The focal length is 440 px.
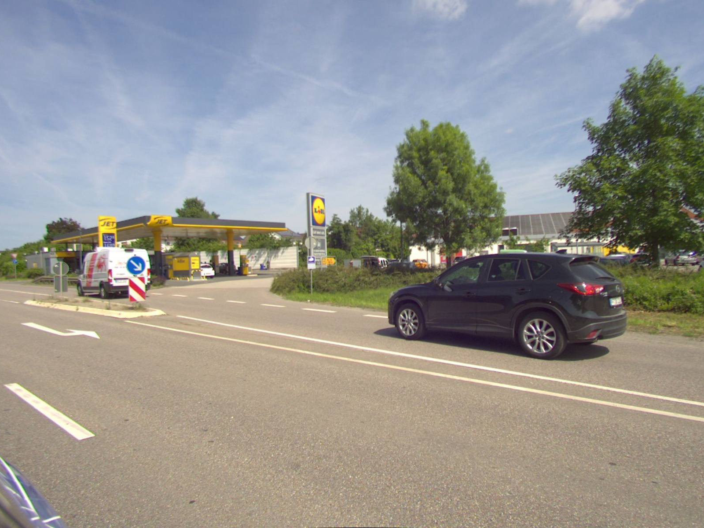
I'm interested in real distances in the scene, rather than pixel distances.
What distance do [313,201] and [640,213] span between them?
18.1 m

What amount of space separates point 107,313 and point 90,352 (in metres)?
6.82

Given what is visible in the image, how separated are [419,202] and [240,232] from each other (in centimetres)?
3479

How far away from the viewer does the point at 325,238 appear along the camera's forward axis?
30.1 m

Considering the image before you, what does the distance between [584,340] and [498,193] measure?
14.8 m

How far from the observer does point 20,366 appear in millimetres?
7106

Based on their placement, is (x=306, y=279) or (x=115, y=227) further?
(x=115, y=227)

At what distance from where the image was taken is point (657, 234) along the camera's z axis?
18472mm

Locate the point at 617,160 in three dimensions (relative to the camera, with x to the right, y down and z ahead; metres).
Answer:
(10.99, -4.17, 17.86)

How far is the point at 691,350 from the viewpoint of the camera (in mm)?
7122

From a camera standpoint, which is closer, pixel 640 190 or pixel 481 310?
pixel 481 310

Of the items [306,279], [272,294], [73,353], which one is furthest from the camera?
[272,294]

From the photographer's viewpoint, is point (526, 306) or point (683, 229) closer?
point (526, 306)

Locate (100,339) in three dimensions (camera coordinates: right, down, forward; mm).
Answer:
(-5350, 1570, 9504)

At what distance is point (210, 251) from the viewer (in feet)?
233

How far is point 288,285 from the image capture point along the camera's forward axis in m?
24.2

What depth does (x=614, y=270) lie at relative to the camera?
607 centimetres

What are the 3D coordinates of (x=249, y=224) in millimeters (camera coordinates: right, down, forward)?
(-11345, -4248, 48846)

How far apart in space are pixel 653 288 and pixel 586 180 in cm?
1481

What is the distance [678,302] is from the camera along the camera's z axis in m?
6.24

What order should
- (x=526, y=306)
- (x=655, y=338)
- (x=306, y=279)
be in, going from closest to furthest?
(x=655, y=338) → (x=526, y=306) → (x=306, y=279)

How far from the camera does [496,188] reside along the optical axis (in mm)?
20862

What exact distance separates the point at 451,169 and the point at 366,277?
6.31 metres
